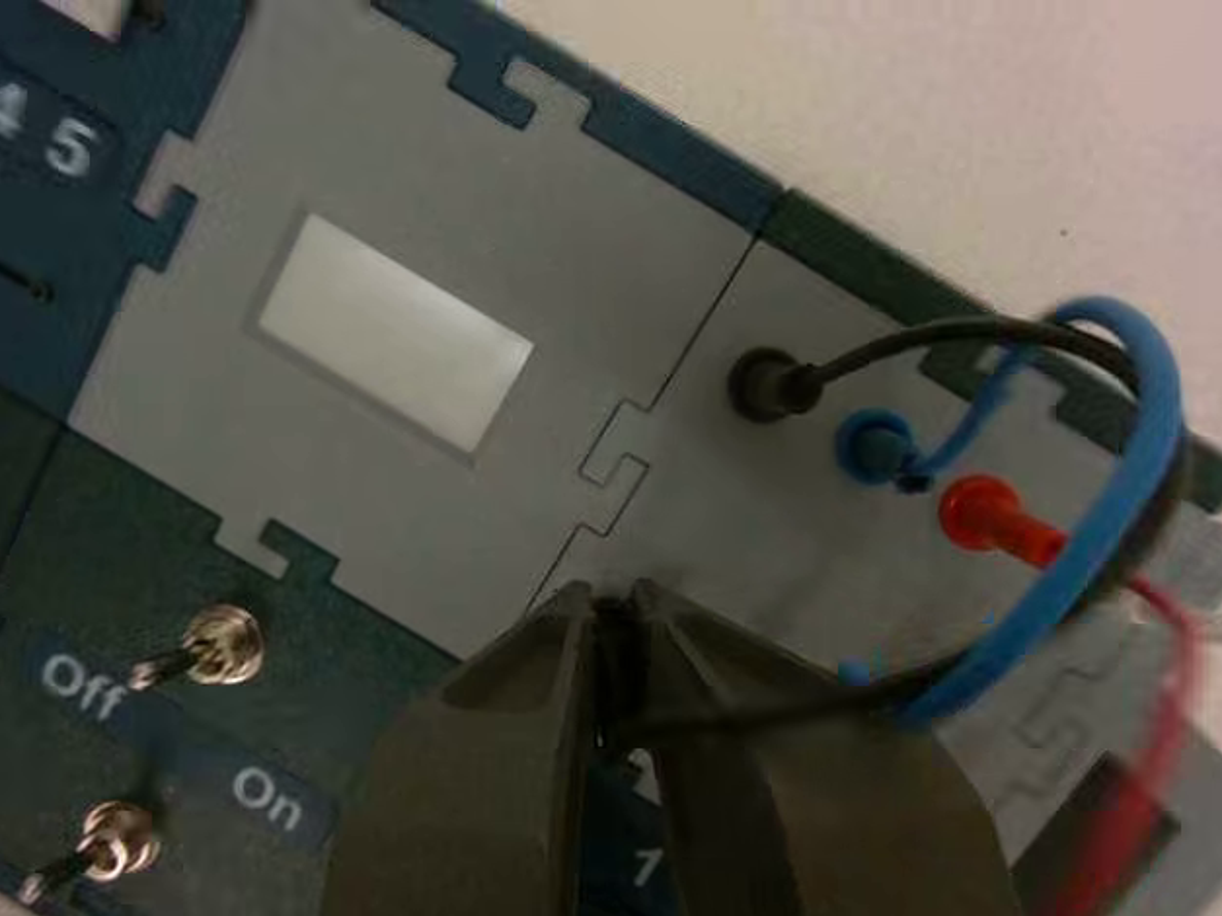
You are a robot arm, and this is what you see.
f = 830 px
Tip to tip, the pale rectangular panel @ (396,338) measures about 5 centimeters.
